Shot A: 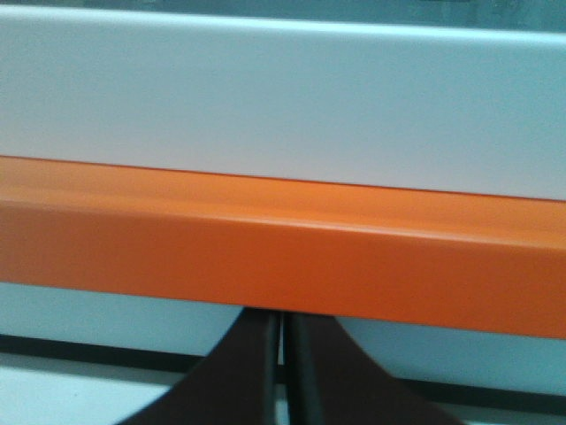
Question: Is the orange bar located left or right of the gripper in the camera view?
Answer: Right.

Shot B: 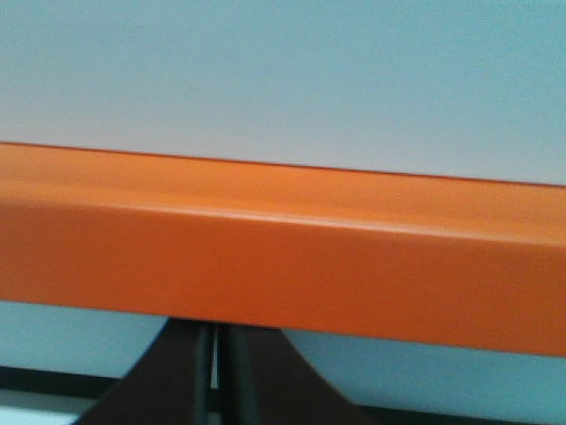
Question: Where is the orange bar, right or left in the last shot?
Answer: Right.

